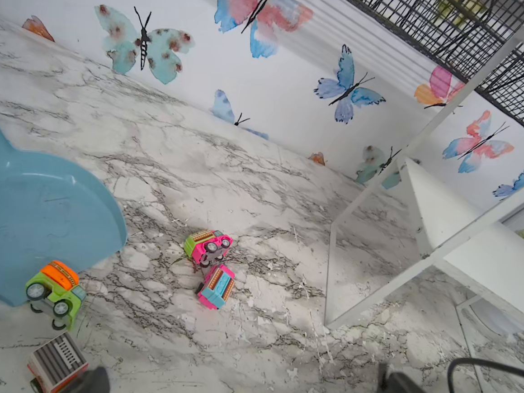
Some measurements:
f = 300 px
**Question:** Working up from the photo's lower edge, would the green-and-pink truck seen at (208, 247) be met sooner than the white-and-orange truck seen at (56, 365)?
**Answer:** No.

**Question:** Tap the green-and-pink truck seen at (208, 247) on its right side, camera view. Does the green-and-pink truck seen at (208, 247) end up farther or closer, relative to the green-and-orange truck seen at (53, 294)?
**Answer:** Closer.

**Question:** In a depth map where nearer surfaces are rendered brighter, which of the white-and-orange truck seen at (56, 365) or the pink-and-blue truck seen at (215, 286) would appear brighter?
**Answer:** The white-and-orange truck.

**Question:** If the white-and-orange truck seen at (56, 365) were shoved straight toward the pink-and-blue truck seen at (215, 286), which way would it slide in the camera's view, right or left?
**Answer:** Right.

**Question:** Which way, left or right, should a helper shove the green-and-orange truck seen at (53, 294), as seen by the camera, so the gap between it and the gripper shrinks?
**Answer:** Right.

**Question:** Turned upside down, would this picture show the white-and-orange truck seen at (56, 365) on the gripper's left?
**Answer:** No.

